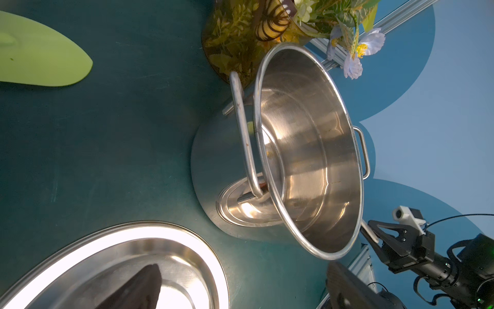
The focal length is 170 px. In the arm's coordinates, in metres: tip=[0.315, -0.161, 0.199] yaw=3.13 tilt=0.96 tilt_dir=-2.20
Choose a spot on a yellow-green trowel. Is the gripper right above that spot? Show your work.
Yellow-green trowel: at (40, 53)
Where the gripper would land: (157, 229)
Offset right in the image ≈ -0.142 m
Offset up in the image ≈ 0.178 m
Image right, in the arm's axes = (cos(yaw), sin(yaw)) = (cos(3.13), sin(3.13)) = (-1.000, 0.012)
Image up, in the arm's axes = (-sin(yaw), cos(yaw)) = (-0.012, -1.000)
Move = offset right × image right + offset up × image up = -0.142 × (-1.000, 0.012) + 0.178 × (-0.012, -1.000) = (0.140, -0.180) m
Goal = tip + move = (0.315, -0.161) + (0.140, -0.180) = (0.455, -0.341) m
Distance to move = √(0.140² + (-0.180)²) = 0.228 m
Lined up (within 0.02 m)? 0.228 ≥ 0.02, so no
